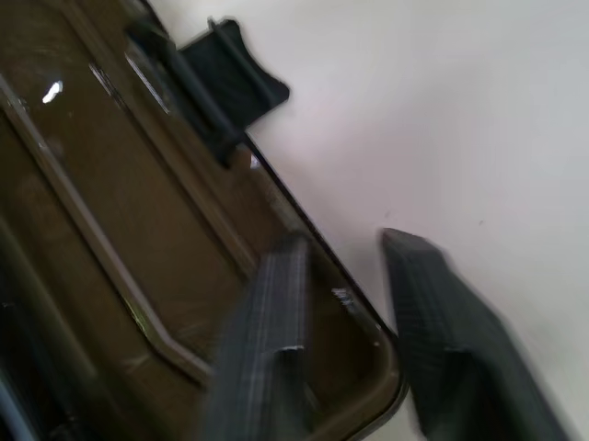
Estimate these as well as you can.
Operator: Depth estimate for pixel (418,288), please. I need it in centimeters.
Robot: 6.6 centimeters.
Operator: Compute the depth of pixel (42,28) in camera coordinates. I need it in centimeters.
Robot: 10.6 centimeters.
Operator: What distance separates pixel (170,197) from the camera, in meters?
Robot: 0.098 meters.
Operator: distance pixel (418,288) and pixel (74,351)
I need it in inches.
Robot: 3.2 inches.
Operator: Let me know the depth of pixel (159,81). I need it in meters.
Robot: 0.102 meters.
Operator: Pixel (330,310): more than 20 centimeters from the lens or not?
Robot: No.
